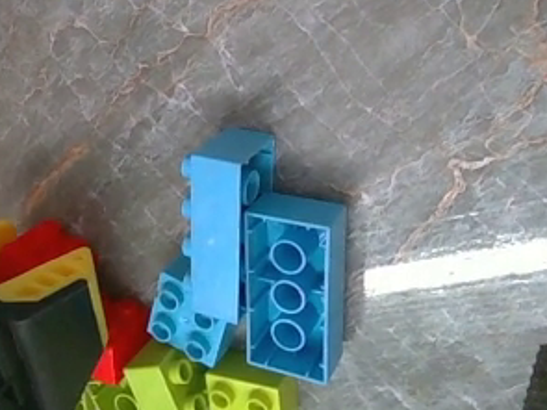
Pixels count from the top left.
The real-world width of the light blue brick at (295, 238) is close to 35 millimetres.
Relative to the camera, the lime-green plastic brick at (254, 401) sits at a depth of 282 millimetres.
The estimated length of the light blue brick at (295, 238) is 67 millimetres.
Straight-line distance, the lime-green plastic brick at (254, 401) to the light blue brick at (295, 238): 77 millimetres.
